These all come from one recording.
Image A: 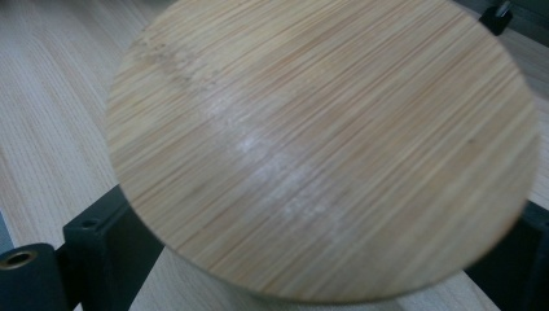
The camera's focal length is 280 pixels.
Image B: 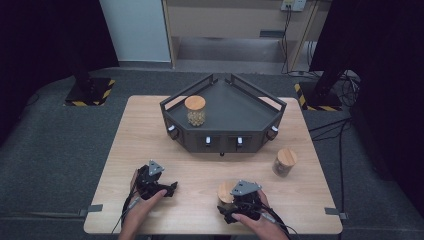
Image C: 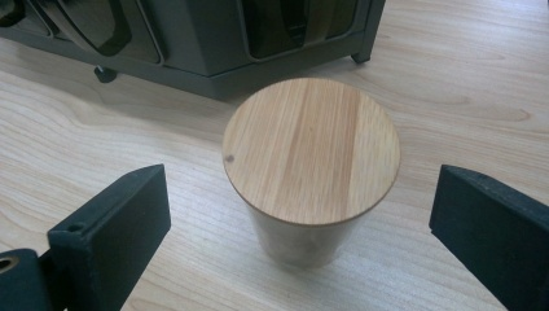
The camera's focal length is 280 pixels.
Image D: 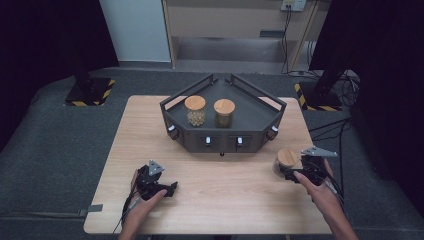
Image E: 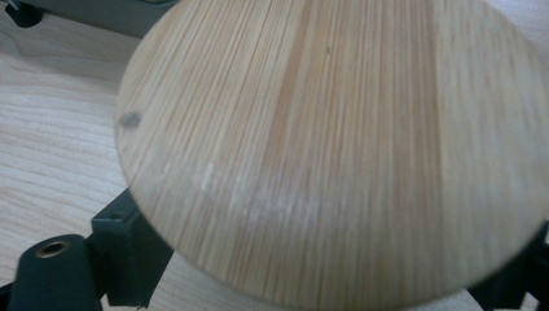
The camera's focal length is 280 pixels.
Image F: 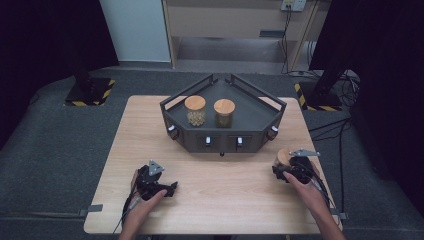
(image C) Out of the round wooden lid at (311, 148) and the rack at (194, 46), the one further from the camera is the rack.
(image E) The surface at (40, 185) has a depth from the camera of 0.121 meters.
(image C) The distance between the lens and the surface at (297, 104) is 0.106 meters.
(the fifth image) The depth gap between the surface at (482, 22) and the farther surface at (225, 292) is 0.056 meters.
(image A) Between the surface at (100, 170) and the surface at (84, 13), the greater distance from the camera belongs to the surface at (84, 13).
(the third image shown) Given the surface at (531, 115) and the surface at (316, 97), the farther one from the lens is the surface at (531, 115).
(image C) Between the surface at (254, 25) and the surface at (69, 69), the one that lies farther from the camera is the surface at (69, 69).
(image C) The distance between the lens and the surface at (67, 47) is 0.229 meters.
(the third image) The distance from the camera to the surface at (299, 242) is 0.101 meters.
